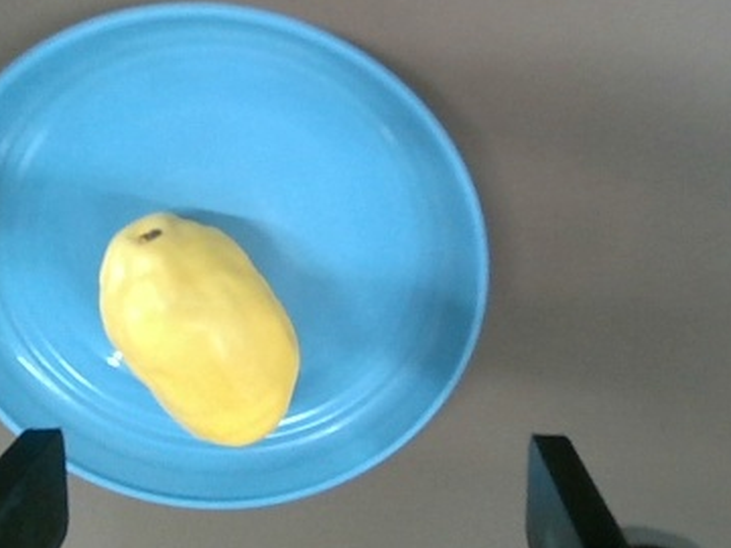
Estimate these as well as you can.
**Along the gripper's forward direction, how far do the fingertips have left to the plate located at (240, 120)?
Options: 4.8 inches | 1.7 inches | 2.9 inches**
4.8 inches

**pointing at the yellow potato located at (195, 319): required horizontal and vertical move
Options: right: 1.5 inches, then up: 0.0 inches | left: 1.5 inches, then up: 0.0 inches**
left: 1.5 inches, then up: 0.0 inches

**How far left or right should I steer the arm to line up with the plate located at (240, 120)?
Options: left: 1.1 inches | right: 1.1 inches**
left: 1.1 inches

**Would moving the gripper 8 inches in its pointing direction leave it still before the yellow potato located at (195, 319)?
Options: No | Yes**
No

